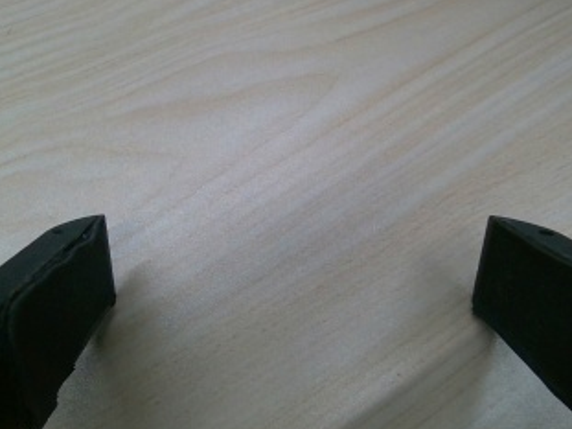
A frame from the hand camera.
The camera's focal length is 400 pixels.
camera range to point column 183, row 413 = 87 millimetres.
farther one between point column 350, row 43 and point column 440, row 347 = Point column 350, row 43.
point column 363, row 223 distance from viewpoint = 110 millimetres.
